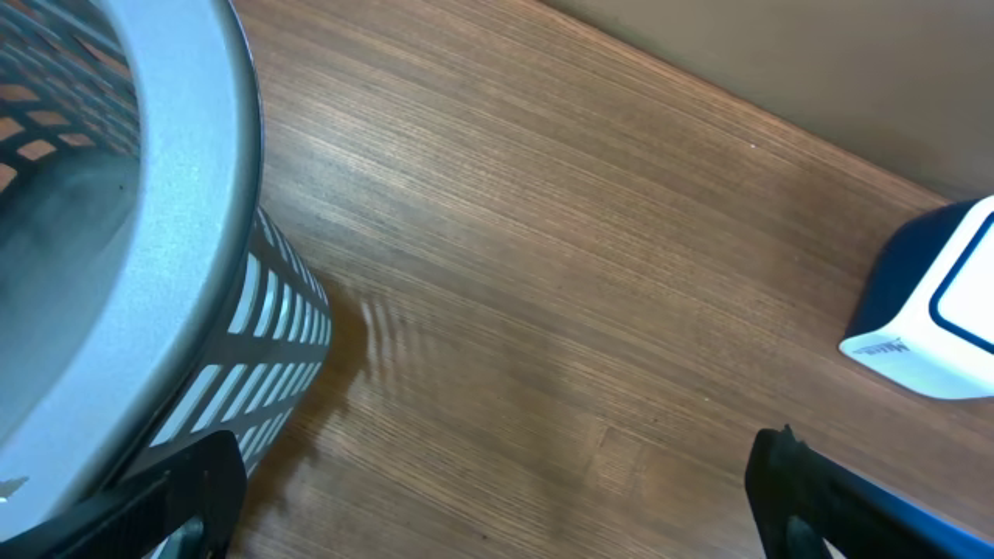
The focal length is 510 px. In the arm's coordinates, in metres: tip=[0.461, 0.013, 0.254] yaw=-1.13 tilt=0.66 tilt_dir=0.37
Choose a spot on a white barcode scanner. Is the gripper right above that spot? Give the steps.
White barcode scanner: pixel (920, 334)
Going straight down, the gripper lands at: (471, 405)
Error right in the image ≈ 0.287 m
Error up in the image ≈ 0.049 m
Image right, in the arm's axes = (cos(yaw), sin(yaw)) = (cos(-1.13), sin(-1.13)) = (0.427, -0.904)
Image up, in the arm's axes = (-sin(yaw), cos(yaw)) = (0.904, 0.427)
Move = error right · image right + error up · image up = 0.287 · (0.427, -0.904) + 0.049 · (0.904, 0.427) = (0.167, -0.239) m
Goal = tip + move = (0.461, 0.013) + (0.167, -0.239) = (0.628, -0.226) m
Length of the move = √(0.167² + (-0.239)²) = 0.292 m
Lined up (within 0.02 m)? 0.292 ≥ 0.02, so no
